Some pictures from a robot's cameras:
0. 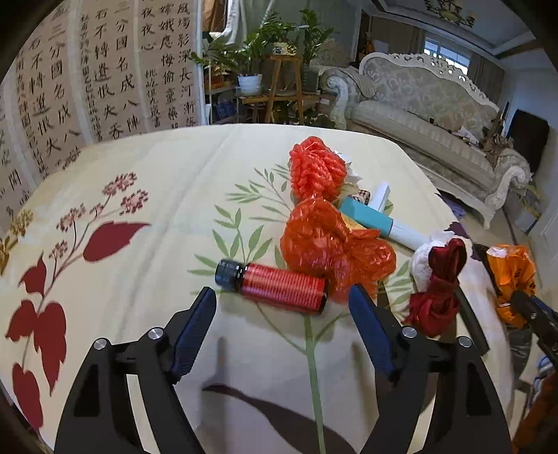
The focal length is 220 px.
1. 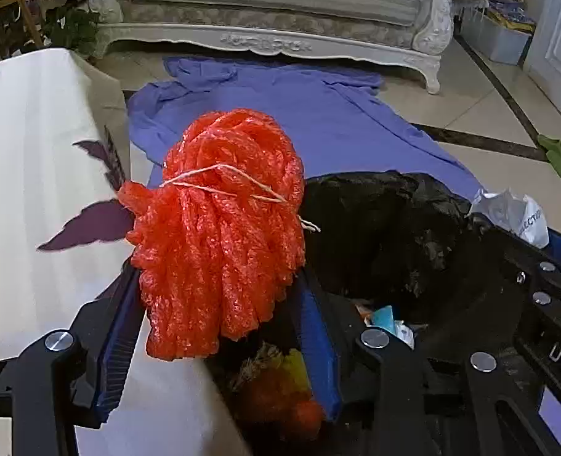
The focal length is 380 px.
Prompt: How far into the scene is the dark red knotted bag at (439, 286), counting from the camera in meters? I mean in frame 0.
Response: Estimated at 0.113 m.

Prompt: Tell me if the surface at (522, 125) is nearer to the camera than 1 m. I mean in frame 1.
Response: no

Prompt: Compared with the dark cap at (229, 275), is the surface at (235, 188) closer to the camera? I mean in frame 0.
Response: no

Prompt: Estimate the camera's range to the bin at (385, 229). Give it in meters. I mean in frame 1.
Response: 0.342 m, roughly.

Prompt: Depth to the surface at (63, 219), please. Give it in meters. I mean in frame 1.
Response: Somewhere near 0.168 m.

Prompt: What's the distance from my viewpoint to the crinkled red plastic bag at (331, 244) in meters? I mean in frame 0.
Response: About 0.130 m from the camera.

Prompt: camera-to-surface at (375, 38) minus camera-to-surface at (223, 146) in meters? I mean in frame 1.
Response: The gap is 1.331 m.

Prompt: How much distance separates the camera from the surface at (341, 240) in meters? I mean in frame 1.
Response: It's roughly 0.345 m from the lens.

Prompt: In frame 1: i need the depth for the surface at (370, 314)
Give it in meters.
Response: Looks like 0.372 m.

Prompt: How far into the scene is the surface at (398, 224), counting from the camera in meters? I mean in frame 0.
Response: Its depth is about 0.176 m.

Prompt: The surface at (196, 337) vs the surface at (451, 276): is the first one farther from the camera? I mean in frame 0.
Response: no

